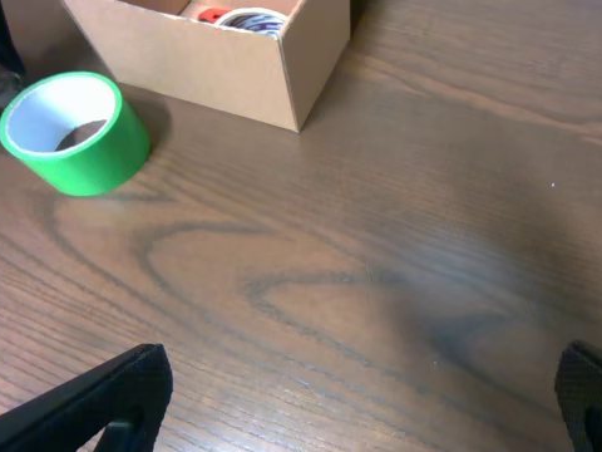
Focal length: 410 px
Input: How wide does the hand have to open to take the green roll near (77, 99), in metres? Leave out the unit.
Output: 0.100
